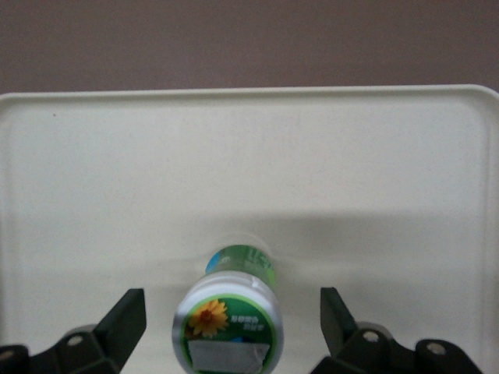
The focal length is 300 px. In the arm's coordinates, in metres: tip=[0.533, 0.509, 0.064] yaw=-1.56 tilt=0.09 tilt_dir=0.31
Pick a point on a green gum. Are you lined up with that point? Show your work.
Green gum: at (230, 319)
Spot straight below the gripper: (234, 290)
Error right in the image: about 0.000 m
Error up in the image: about -0.009 m
Image right, in the arm's axes = (cos(yaw), sin(yaw)) = (cos(-1.56), sin(-1.56)) = (0.011, -1.000)
Image up, in the arm's axes = (-sin(yaw), cos(yaw)) = (1.000, 0.011)
Move = error right * image right + error up * image up = 0.000 * (0.011, -1.000) + (-0.009) * (1.000, 0.011) = (-0.009, 0.000) m
Target = tip + move = (0.533, 0.509) + (-0.009, 0.000) = (0.524, 0.509) m
Distance to move = sqrt((-0.009)^2 + 0.000^2) = 0.009 m
Lined up (within 0.02 m)? 0.009 < 0.02, so yes
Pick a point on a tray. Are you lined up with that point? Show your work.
Tray: at (249, 156)
Spot straight below the gripper: (234, 290)
Error right in the image: about 0.007 m
Error up in the image: about 0.074 m
Image right, in the arm's axes = (cos(yaw), sin(yaw)) = (cos(-1.56), sin(-1.56)) = (0.011, -1.000)
Image up, in the arm's axes = (-sin(yaw), cos(yaw)) = (1.000, 0.011)
Move = error right * image right + error up * image up = 0.007 * (0.011, -1.000) + 0.074 * (1.000, 0.011) = (0.074, -0.006) m
Target = tip + move = (0.533, 0.509) + (0.074, -0.006) = (0.607, 0.503) m
Distance to move = sqrt(0.074^2 + (-0.006)^2) = 0.074 m
Lined up (within 0.02 m)? 0.074 >= 0.02, so no
